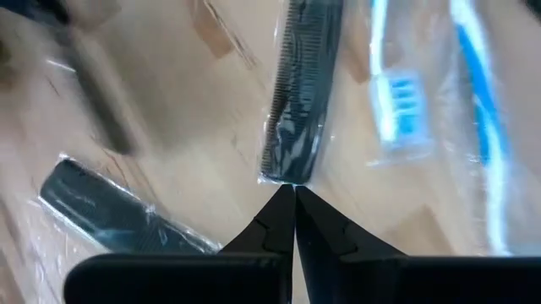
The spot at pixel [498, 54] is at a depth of 12.2 centimetres.
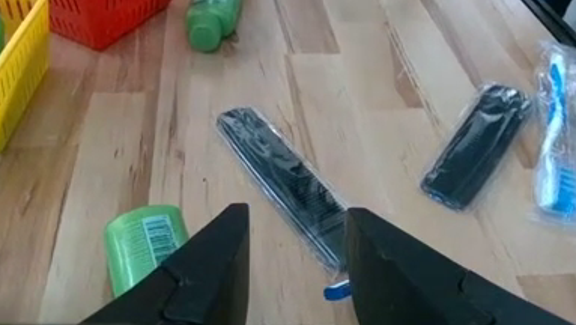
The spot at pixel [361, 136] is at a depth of 31.2 centimetres.
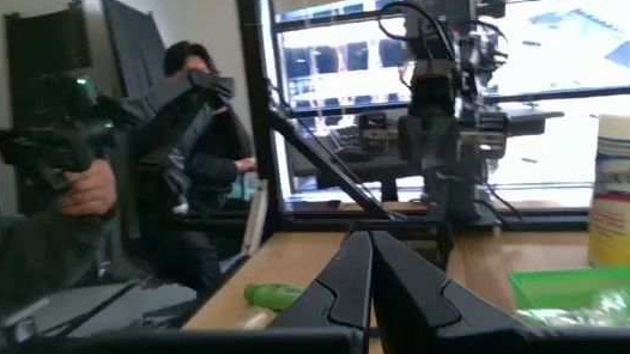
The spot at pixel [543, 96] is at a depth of 310.0 centimetres.
